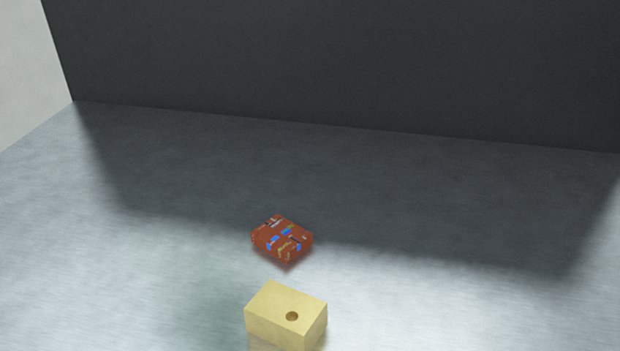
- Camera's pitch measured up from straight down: 56°
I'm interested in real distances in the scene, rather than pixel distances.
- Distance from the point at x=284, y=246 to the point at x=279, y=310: 19 cm
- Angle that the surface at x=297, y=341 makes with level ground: 90°
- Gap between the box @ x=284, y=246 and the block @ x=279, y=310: 10 cm
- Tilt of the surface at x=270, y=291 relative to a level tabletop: 0°
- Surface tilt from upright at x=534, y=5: 0°
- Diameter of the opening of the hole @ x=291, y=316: 2 cm
